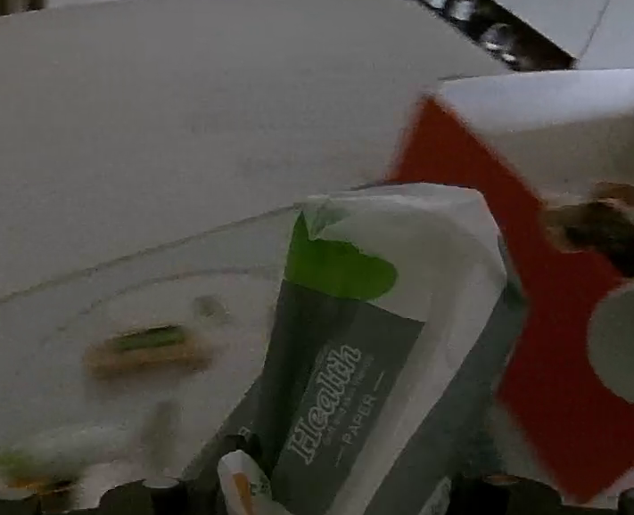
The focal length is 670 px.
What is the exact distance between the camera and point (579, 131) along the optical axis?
1.452ft

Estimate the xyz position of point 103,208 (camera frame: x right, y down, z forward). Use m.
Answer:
(-0.122, -0.029, 0.370)

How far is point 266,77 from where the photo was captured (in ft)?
1.640

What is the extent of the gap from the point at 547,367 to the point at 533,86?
0.173 meters

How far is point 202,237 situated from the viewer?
37.2cm

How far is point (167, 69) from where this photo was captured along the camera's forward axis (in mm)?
480

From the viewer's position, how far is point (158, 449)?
0.279 meters

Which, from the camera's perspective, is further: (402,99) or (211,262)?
(402,99)

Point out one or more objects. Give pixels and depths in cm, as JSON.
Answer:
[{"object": "table", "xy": [25, 126], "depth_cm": 40.3}, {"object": "tape roll", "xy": [627, 340], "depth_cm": 23.6}, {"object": "red box", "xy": [547, 310], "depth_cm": 29.7}]

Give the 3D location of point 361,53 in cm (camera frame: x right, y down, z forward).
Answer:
(3.8, -17.9, 56.4)

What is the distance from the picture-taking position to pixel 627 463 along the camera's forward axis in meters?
0.271

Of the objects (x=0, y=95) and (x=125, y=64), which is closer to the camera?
(x=0, y=95)

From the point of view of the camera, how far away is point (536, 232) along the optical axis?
0.292 metres

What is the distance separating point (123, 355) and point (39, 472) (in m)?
0.070

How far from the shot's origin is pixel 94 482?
24.1 cm

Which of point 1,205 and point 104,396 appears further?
point 1,205

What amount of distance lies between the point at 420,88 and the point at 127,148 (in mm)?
258

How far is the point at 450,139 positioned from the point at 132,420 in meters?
0.203
